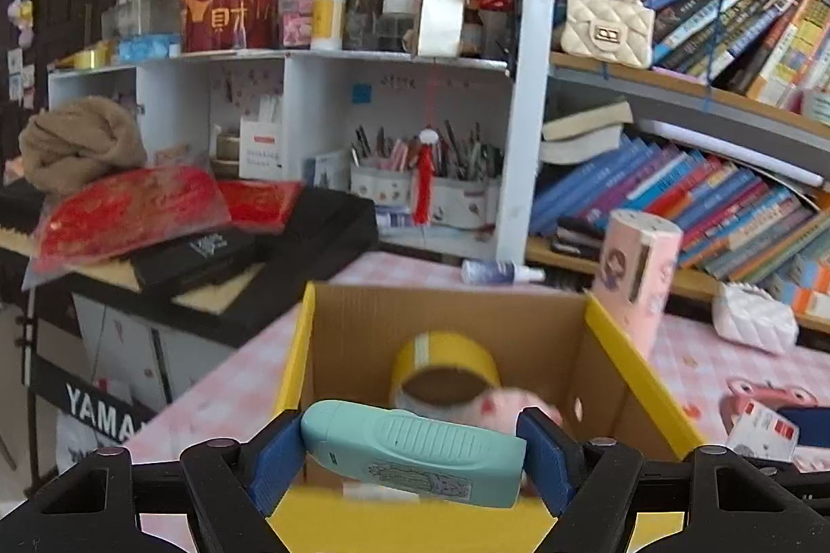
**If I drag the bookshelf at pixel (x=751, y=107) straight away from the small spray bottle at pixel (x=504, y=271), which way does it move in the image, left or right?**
Right

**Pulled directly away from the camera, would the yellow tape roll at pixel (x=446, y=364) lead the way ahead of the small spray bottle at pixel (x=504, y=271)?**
No

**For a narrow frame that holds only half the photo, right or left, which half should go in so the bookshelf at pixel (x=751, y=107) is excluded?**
Left

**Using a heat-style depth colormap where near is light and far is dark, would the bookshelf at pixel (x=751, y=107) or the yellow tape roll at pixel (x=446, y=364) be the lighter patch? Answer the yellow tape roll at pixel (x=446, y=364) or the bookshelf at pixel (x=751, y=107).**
The yellow tape roll

